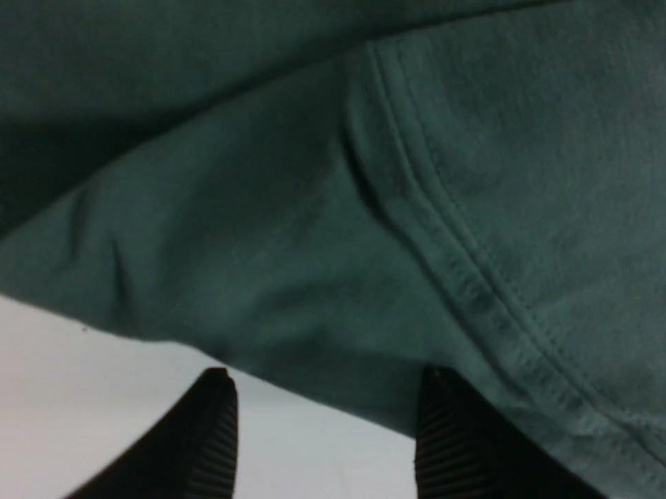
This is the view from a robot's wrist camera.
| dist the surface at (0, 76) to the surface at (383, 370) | 98 mm |
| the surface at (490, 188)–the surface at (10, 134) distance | 97 mm |
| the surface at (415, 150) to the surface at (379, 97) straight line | 13 mm |
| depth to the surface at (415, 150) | 124 mm |
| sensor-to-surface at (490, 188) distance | 128 mm |
